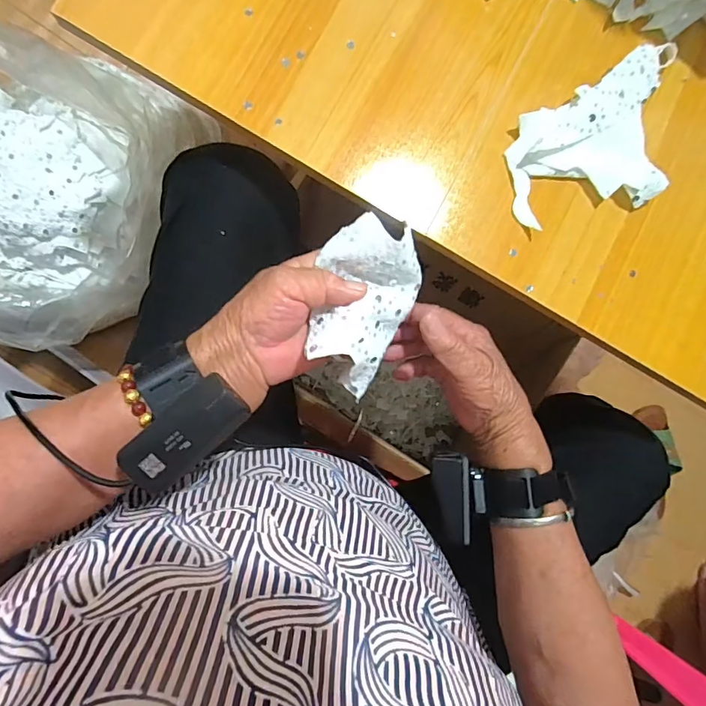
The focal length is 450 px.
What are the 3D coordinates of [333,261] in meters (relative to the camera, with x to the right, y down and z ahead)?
(-0.013, -0.062, 0.305)

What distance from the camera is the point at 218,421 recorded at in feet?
0.791

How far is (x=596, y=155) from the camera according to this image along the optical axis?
0.344 metres

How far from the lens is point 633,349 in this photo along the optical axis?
1.168ft

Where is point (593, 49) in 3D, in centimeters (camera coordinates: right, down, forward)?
(19.2, -24.3, 35.9)

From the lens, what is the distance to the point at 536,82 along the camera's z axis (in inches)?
13.85

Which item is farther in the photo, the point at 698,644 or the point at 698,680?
the point at 698,644

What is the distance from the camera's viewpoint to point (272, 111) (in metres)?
0.323

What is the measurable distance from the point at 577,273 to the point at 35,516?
0.402 metres

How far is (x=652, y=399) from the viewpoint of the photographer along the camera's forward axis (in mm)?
851

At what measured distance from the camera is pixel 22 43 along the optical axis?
498 mm

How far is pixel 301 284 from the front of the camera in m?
0.287

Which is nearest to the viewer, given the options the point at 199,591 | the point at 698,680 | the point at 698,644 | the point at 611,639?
the point at 199,591

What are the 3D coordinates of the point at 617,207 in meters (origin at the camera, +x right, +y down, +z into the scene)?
(0.210, -0.116, 0.355)

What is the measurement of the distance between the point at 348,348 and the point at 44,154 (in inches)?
18.37

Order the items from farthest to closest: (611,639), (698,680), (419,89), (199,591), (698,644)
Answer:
(698,644), (698,680), (419,89), (611,639), (199,591)

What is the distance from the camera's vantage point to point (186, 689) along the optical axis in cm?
15.8

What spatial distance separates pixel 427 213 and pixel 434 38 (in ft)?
0.439

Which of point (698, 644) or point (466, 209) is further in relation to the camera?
point (698, 644)

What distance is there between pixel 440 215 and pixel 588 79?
16.6cm

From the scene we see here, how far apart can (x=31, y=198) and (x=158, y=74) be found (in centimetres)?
30.8

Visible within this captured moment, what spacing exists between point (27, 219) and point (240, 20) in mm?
367

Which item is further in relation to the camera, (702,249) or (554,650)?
(702,249)
